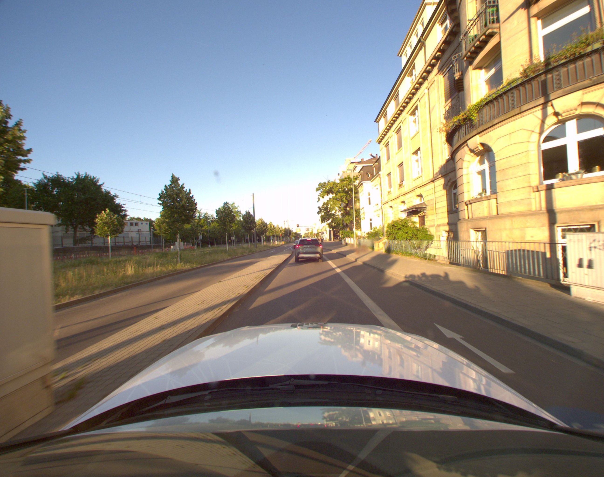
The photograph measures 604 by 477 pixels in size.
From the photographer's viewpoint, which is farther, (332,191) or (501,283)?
(332,191)

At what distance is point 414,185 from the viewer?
2068 cm

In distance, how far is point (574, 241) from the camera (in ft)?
15.4

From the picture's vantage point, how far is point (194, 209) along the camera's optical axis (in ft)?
53.1

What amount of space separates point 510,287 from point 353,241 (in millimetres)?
27012

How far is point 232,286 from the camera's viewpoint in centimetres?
722

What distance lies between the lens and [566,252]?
4.83 metres

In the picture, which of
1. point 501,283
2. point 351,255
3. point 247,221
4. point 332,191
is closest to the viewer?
point 501,283

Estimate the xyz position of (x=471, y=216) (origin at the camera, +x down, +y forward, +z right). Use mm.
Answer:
(-902, 10004, 7338)

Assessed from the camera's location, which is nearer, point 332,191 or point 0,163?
point 0,163

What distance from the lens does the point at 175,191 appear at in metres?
15.5

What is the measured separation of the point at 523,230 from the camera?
781 centimetres

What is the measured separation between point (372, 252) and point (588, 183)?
1461 cm

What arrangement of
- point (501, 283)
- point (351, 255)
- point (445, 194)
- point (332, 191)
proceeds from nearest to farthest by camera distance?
point (501, 283) → point (445, 194) → point (351, 255) → point (332, 191)

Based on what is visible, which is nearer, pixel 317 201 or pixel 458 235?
pixel 458 235

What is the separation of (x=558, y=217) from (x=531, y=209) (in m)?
0.73

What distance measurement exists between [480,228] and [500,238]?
102cm

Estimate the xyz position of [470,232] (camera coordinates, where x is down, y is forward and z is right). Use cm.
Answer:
(-21, 996, 724)

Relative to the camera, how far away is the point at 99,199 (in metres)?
44.1

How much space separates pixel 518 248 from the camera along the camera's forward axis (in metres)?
7.85

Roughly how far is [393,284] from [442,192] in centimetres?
1213

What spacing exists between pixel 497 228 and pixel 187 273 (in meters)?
14.2

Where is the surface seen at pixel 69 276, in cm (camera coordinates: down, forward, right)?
(176, 1020, -1068)
